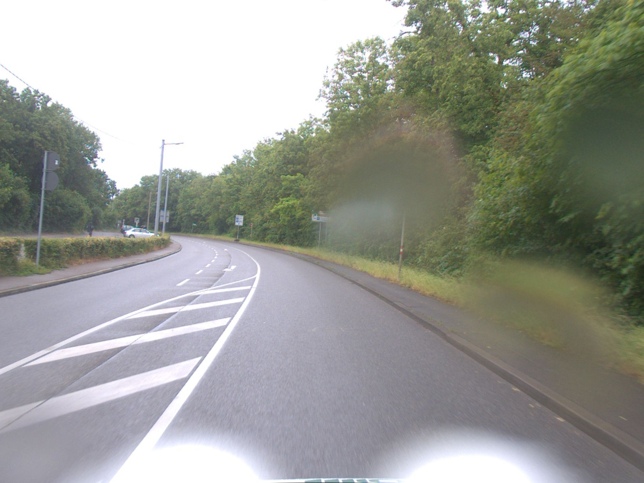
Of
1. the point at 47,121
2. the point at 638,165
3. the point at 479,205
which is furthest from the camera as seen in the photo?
the point at 47,121

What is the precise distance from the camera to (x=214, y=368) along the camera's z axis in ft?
25.0

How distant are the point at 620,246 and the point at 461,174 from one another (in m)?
14.9

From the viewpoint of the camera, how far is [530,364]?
7.58m

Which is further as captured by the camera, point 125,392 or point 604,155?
point 604,155

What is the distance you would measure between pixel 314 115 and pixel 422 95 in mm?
48062

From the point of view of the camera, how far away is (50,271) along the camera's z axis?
810 inches

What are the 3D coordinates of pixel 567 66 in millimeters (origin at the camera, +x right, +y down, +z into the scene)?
(3469, -2360, 9177)

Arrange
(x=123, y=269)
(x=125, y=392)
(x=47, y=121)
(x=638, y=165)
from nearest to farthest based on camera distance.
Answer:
1. (x=125, y=392)
2. (x=638, y=165)
3. (x=123, y=269)
4. (x=47, y=121)

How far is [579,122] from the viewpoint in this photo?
38.8 feet

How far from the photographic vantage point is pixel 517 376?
23.3 feet

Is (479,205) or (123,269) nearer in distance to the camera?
(479,205)

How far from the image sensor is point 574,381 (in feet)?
21.8

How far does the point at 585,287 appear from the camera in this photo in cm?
1372

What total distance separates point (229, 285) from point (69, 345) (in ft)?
37.5

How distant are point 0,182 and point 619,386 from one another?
208ft

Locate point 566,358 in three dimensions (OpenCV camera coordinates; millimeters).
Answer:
(3052, 1384, 8104)

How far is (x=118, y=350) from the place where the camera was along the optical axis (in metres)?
8.65

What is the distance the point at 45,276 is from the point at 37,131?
65.0m

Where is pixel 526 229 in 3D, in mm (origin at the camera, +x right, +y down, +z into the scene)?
(5024, -286, 15965)

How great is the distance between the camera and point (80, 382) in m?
6.76

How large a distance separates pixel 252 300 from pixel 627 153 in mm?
9018

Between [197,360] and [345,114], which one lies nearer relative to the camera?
[197,360]
